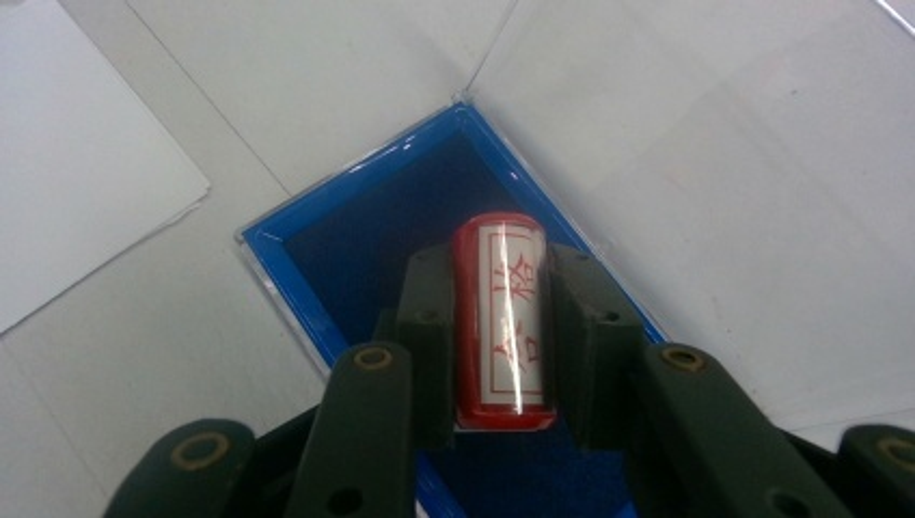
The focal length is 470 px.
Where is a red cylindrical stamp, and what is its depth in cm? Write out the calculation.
Pixel: (499, 240)
Edge pixels: (499, 214), (506, 427)
Size in the image = √((506 - 499)² + (427 - 214)²) = 213 px
Real size ≈ 4.1 cm
Depth = focal length · real size / size in the image = 470 · 4.1 / 213 = 9.0 cm
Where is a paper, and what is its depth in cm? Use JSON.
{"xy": [100, 178], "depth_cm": 15.3}
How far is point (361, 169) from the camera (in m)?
0.143
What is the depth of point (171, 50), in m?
0.169
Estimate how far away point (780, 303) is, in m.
0.162
